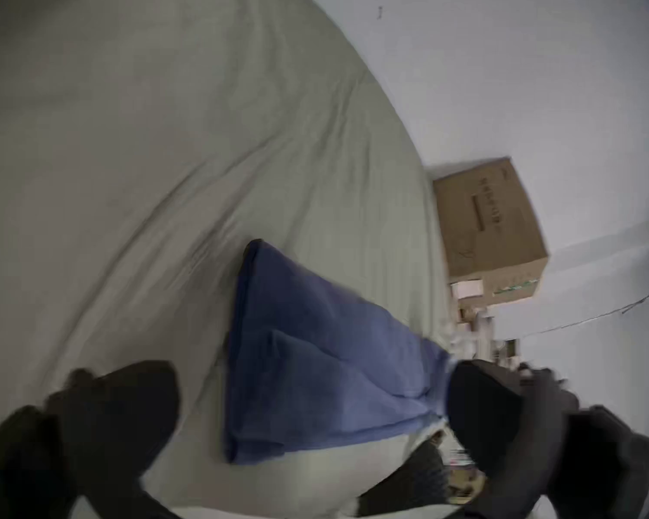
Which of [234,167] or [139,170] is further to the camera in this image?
[234,167]

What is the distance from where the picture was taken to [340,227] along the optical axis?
9.80 inches

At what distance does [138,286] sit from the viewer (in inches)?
3.46

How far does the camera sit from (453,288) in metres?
1.083

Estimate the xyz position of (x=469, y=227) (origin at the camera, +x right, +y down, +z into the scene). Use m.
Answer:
(0.700, -0.145, 1.054)

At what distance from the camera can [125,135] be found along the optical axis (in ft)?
0.288

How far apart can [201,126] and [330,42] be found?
0.530 meters

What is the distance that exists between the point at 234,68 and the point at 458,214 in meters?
1.220

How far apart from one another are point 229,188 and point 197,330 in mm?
87

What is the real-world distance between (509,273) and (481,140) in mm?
664

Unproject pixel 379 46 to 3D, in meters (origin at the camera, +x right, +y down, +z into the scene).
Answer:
(0.217, -0.786, 0.673)

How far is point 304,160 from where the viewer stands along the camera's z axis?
0.218 meters

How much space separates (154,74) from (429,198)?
103.2 centimetres

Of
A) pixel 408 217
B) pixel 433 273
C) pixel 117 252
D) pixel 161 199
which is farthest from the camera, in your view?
pixel 433 273

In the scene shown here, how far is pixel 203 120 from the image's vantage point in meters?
0.131

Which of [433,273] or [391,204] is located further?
[433,273]

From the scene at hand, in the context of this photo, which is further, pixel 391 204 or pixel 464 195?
pixel 464 195

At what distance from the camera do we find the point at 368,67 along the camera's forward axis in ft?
2.485

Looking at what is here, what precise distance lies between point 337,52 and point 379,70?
0.448m

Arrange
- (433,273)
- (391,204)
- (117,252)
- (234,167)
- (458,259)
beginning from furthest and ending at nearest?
(458,259) > (433,273) > (391,204) > (234,167) > (117,252)

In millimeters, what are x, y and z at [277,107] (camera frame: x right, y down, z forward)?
(-43, -145, 202)

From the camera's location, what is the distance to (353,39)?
65.7 cm

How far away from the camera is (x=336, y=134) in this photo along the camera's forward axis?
0.286 m
